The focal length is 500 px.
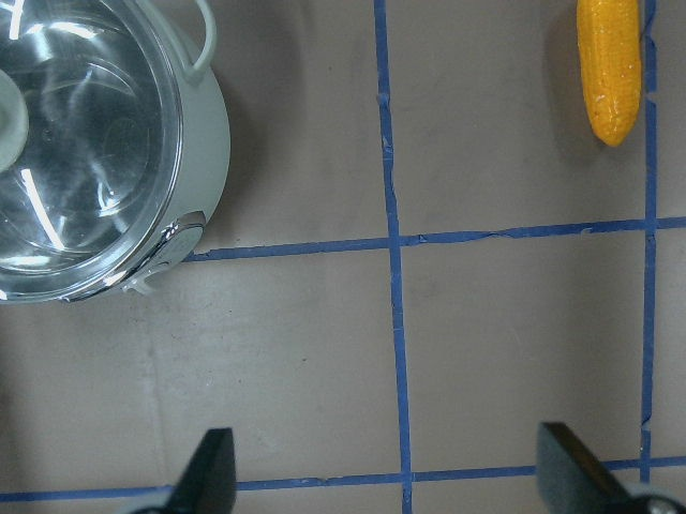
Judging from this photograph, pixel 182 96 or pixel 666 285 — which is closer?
pixel 182 96

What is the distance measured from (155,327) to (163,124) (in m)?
0.226

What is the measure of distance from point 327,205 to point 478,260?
15.1 centimetres

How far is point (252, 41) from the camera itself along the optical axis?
440mm

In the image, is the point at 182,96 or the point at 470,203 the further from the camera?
the point at 470,203

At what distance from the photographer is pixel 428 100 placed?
44.4 centimetres

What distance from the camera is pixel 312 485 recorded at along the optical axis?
1.638 ft

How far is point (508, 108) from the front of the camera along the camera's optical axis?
44.4 cm

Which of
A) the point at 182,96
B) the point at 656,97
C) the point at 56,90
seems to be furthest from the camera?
the point at 656,97

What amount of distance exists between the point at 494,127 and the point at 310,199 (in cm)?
17.9

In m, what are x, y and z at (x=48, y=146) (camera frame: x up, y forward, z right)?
(0.091, 0.419, -0.255)

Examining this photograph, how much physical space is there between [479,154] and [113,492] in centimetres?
49.5

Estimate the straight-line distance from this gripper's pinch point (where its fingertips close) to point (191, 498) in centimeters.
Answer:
6.8

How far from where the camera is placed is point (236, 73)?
1.457 ft

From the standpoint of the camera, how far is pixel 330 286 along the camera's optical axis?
470 mm

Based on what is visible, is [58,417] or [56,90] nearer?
[56,90]

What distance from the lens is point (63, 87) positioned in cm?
41.0

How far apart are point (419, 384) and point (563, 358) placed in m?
0.140

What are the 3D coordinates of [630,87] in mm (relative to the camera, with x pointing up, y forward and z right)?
(136, 403, 230)

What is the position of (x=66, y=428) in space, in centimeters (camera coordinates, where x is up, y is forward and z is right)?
(-17.7, 49.6, -28.4)

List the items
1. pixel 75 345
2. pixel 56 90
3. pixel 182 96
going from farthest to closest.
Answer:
pixel 75 345, pixel 56 90, pixel 182 96

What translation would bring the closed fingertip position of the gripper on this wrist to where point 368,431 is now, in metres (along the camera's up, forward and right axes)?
(-0.115, 0.330, 0.008)

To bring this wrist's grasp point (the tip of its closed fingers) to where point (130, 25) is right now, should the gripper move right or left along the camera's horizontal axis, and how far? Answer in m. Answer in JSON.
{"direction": "left", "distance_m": 0.152}

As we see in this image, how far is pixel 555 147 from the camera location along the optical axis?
1.470ft

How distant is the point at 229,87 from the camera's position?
1.463 ft

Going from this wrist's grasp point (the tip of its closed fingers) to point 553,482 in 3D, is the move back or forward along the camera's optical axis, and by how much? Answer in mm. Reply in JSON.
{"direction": "back", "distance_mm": 26}

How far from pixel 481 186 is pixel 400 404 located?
0.223 metres
